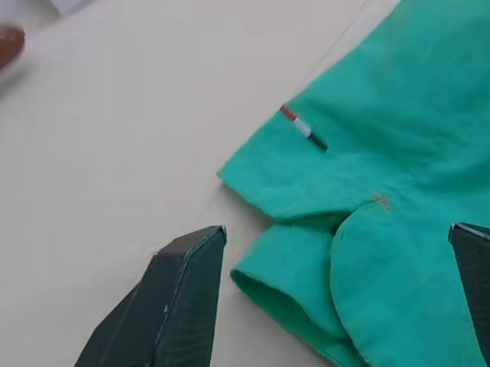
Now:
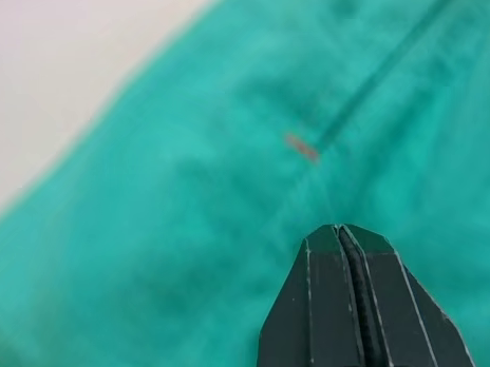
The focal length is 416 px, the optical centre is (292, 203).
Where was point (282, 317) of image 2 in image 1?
on the gripper
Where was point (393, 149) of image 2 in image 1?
out of view
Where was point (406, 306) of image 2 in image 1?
on the gripper
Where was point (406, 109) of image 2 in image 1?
out of view
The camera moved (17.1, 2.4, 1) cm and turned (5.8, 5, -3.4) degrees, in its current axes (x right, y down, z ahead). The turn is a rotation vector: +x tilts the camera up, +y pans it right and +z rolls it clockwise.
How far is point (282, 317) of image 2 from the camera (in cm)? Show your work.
In image 1: it moves with the camera, so can't triangulate
Depth ≈ 6.5 cm
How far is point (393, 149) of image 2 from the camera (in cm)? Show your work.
In image 1: out of view, so can't triangulate
Depth ≈ 10.5 cm
